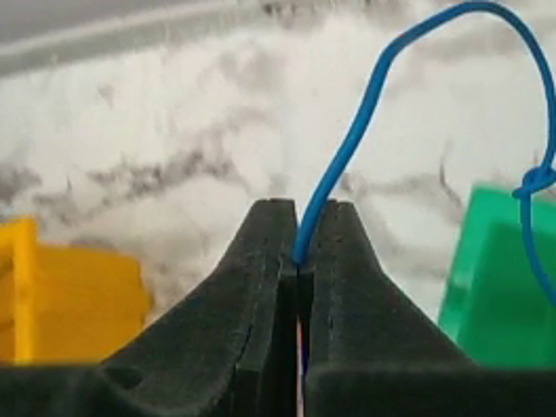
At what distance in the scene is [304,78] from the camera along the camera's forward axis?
40.4cm

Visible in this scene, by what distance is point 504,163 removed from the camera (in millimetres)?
337

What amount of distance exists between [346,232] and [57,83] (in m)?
0.425

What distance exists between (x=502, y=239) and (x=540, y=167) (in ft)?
0.253

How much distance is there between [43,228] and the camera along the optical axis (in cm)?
49.4

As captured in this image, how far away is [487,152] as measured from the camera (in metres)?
0.342

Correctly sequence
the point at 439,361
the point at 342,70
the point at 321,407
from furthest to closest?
the point at 342,70
the point at 439,361
the point at 321,407

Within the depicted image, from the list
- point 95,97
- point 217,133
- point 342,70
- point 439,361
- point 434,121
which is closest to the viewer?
point 439,361

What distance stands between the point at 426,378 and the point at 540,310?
10.72 inches

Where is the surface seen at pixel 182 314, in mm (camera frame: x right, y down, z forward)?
(-10, 12, 95)

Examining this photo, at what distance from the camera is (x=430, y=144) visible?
0.358 metres

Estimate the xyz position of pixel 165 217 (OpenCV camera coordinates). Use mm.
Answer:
(-58, 4, 441)

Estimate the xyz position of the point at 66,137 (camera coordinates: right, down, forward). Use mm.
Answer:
(-124, -43, 498)

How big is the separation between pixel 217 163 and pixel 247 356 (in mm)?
348

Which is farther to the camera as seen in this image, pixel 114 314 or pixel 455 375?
pixel 114 314

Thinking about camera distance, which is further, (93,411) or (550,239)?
(550,239)

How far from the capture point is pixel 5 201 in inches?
20.43

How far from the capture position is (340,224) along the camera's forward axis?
4.96 inches

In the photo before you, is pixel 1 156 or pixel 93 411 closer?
pixel 93 411

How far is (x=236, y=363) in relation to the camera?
0.259 feet

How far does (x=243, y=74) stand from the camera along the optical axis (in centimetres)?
42.8

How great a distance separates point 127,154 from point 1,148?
113 millimetres

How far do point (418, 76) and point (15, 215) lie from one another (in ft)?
0.884
